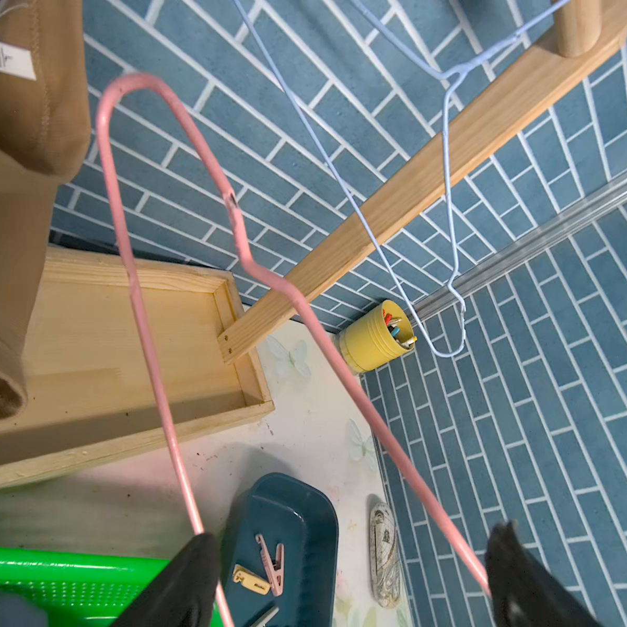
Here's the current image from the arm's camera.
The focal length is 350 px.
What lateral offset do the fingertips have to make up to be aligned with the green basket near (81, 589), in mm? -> Around 230 mm left.
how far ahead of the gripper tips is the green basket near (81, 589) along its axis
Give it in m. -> Roughly 0.114 m.
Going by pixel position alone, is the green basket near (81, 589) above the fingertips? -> No.
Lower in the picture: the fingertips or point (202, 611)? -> Point (202, 611) is lower in the picture.
